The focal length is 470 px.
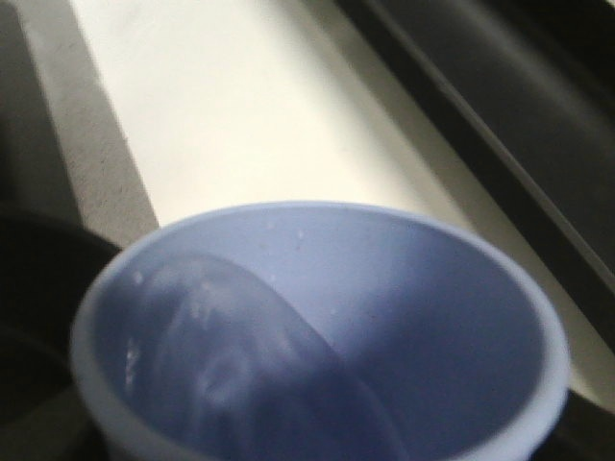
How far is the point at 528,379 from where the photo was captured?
2.94 inches

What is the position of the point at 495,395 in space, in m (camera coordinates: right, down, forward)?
(0.031, 0.030, 0.080)

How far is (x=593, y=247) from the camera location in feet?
0.922

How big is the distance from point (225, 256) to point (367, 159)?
12.75 inches

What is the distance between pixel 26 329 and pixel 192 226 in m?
0.177

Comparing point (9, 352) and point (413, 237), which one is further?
point (9, 352)

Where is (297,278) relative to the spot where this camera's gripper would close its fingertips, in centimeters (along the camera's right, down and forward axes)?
(-0.5, -1.6, 1.2)

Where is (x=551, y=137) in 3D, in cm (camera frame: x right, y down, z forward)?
(16.1, -5.5, 31.8)

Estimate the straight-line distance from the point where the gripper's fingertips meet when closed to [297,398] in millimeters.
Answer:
16

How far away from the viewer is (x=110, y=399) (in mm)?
67

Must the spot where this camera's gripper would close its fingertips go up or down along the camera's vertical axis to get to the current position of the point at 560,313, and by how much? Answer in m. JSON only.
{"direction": "down", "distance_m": 0.034}

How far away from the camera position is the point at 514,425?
0.065 metres

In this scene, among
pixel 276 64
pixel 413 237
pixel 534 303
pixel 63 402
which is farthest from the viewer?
pixel 276 64

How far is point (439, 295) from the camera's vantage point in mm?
112

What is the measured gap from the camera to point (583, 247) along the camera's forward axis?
0.280m

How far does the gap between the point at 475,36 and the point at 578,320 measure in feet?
0.721

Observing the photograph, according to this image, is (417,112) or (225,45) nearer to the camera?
(417,112)

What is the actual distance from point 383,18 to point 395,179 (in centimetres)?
13.0

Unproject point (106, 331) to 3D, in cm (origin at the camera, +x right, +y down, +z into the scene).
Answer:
(-3.6, 1.9, 8.3)

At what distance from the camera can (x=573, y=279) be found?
0.286 m

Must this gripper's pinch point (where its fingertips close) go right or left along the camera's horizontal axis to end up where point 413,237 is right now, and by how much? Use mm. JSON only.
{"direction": "right", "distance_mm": 25}

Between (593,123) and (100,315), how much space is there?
326mm

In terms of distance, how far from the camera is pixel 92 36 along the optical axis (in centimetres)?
69.7

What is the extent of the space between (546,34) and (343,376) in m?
0.314

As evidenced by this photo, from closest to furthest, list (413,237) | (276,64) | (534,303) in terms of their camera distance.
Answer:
(534,303), (413,237), (276,64)

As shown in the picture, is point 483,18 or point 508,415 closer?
point 508,415

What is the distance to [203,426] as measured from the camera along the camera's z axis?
0.228 ft
